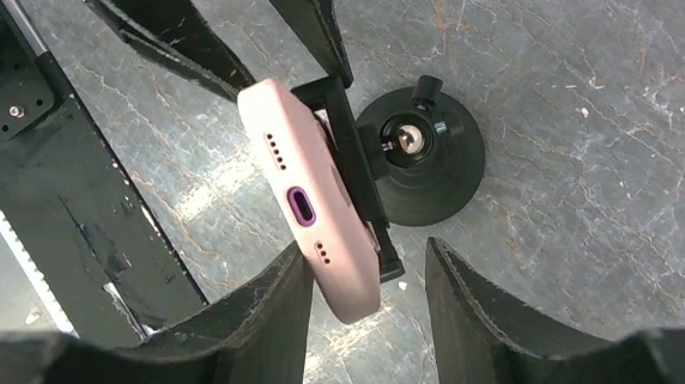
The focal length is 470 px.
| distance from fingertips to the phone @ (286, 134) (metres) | 0.047 |
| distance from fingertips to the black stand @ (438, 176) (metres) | 0.238 |
